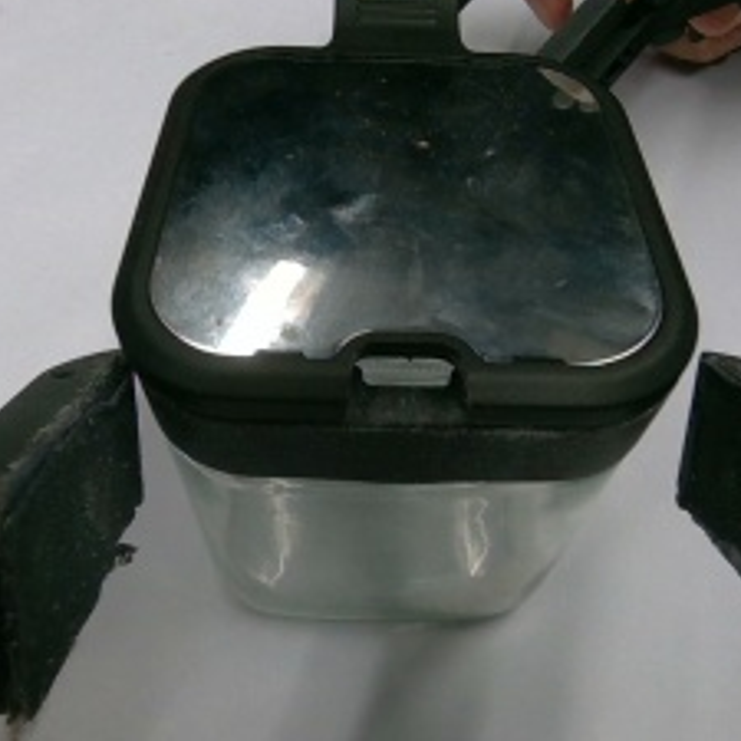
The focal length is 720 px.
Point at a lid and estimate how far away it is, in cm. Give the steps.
Location: (400, 228)
Edges: (144, 204), (658, 211)
Size in pixels = sqrt((658 - 144)**2 + (211 - 204)**2) = 514 px
Physical size ~ 6.9 cm
Distance = focal length * physical size / size in pixels = 720 * 6.9 / 514 = 9.7 cm
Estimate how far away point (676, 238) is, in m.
0.222
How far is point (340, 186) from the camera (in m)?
0.104
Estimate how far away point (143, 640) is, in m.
0.149
